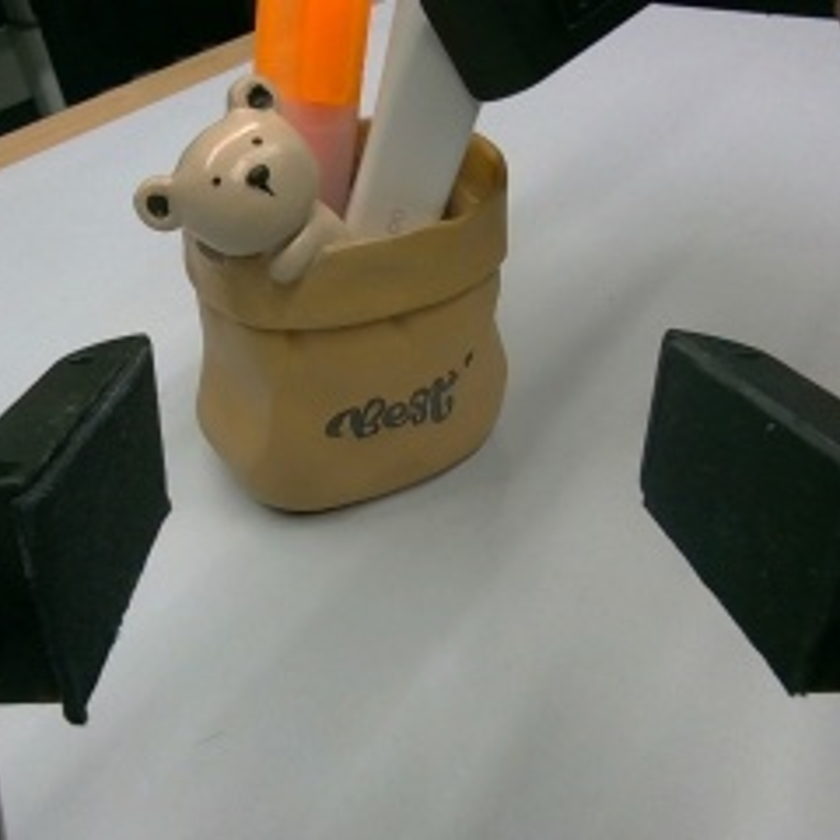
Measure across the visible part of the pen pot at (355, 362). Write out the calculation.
Real span ≈ 8.3 cm
Opposite edges: (196, 401), (498, 290)
Span in the image = sqrt((498 - 196)^2 + (401 - 290)^2) = 322 px
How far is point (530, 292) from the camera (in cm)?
27.3
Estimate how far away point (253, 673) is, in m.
0.173
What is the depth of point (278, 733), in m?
0.162
